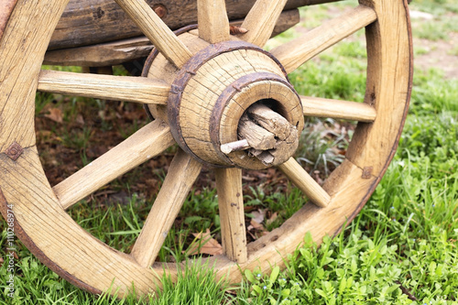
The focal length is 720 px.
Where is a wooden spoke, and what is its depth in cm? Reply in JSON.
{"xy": [104, 86], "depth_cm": 138.2}
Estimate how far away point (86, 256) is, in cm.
143.3
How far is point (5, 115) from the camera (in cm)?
128.6
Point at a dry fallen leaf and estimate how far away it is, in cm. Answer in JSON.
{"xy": [205, 245], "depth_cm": 181.1}
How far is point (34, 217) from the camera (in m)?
1.36
